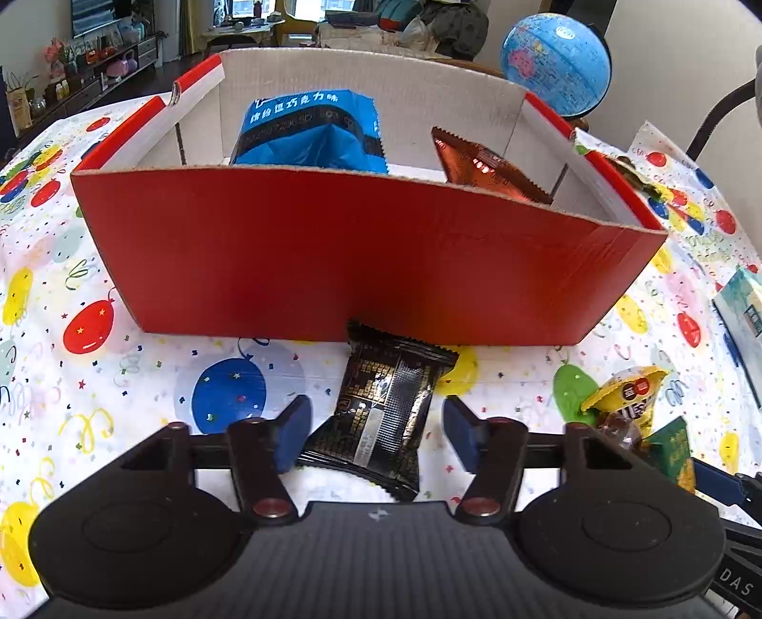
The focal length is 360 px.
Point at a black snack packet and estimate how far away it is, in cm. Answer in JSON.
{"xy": [371, 437], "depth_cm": 14.5}
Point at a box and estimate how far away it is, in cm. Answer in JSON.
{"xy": [207, 245], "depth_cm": 12.7}
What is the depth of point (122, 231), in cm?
11.5
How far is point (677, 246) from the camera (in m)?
0.33
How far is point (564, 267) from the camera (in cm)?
14.6
